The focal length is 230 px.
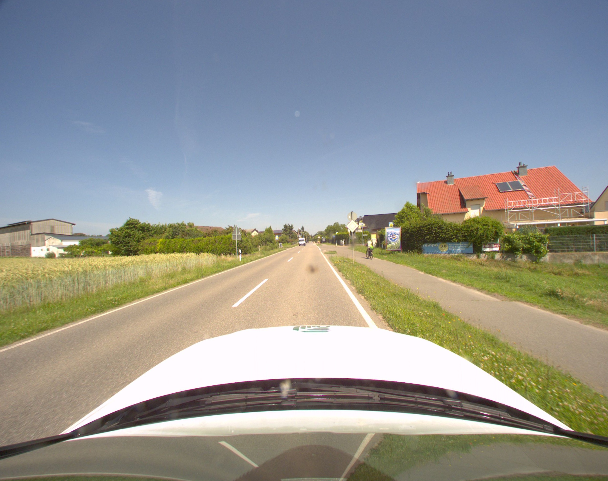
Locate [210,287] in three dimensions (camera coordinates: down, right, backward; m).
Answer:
(1.70, -3.49, -8.10)

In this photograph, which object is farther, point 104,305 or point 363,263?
point 363,263

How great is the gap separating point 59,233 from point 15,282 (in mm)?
99697

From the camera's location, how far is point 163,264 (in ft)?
38.1

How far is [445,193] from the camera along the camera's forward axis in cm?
3078

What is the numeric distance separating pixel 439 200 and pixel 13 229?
12420 centimetres

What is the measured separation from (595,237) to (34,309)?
98.8 feet

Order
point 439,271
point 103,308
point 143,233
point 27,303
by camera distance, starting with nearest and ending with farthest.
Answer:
point 103,308
point 27,303
point 439,271
point 143,233

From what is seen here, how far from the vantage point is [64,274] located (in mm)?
7202

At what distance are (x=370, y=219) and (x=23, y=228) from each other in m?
108

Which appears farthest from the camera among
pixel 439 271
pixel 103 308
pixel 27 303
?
pixel 439 271

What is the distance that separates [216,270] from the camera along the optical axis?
499 inches

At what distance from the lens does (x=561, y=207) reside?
2381cm

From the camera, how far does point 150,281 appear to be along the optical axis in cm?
927

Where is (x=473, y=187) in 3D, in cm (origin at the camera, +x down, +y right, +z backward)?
(-670, 2162, -2976)

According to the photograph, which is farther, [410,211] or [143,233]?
[143,233]

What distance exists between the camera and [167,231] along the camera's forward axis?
3800cm

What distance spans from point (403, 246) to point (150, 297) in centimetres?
2224

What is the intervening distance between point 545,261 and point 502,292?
15063 mm

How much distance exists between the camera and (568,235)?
677 inches

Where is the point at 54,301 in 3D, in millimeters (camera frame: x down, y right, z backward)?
(1736, -7145, -6409)

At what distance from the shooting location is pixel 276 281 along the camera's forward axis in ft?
28.8

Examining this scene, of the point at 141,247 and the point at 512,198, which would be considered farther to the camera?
the point at 141,247
